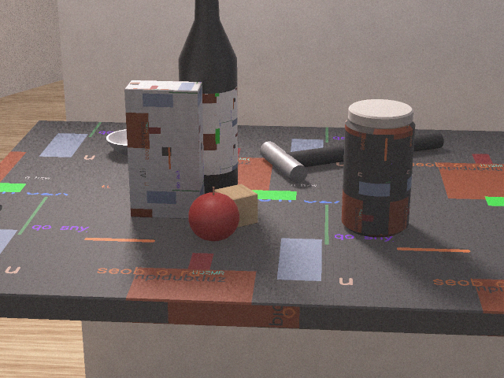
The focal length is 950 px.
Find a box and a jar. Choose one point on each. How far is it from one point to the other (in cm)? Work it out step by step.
Box: at (164, 147), depth ≈ 118.2 cm
Jar: at (377, 167), depth ≈ 112.4 cm
Difference across the image ≈ 25.7 cm
Depth difference = 118.2 - 112.4 = 5.8 cm
Total distance = √(difference across the image² + depth difference²) = √(25.7² + 5.8²) = 26.3 cm
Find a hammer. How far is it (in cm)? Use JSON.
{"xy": [325, 156], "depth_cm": 138.5}
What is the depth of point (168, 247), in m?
1.14
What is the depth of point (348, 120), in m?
1.15
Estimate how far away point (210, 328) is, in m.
1.96
